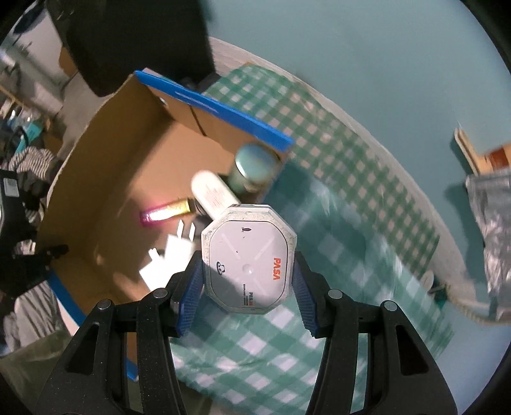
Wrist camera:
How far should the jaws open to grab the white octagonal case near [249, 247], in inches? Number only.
2.1
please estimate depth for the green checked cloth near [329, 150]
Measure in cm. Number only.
62.0
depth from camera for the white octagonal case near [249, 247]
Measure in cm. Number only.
10.8
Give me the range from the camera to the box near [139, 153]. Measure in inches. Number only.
11.0
